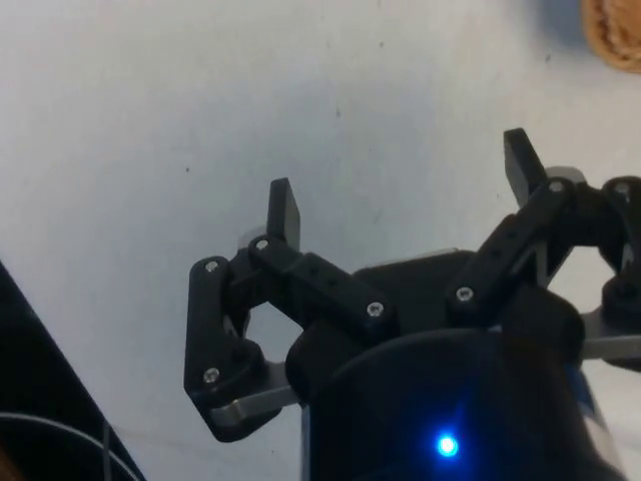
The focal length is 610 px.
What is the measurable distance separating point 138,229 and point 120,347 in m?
0.136

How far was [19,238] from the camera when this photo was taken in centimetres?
47.7

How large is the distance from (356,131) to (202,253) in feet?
0.512

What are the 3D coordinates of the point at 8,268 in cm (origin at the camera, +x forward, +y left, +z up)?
(49.7, 25.4, -1.3)

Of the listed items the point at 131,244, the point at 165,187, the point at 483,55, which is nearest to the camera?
the point at 483,55

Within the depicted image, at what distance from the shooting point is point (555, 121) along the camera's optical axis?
37.2cm

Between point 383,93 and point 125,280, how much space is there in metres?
0.257

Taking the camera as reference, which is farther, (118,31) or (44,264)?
(44,264)

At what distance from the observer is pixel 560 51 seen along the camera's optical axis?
34.7 centimetres

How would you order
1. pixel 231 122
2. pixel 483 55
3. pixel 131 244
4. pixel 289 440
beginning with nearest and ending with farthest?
pixel 483 55, pixel 231 122, pixel 131 244, pixel 289 440

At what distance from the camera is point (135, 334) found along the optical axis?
52.8 cm

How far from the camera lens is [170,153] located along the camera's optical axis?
0.415 metres

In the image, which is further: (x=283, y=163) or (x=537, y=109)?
(x=283, y=163)

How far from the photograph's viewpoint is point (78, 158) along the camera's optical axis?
0.426 metres

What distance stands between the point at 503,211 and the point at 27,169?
33.4cm

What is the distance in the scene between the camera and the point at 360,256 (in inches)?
17.70

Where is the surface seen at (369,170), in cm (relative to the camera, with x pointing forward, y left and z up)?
(40.6, -3.1, 5.4)

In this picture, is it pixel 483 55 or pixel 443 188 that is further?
pixel 443 188

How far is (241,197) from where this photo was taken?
42.9cm

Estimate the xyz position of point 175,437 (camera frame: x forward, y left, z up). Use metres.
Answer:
(0.613, 0.146, -0.186)

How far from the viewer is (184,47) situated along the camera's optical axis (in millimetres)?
369

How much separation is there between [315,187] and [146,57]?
13.4cm

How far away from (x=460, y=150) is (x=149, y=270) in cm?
25.4
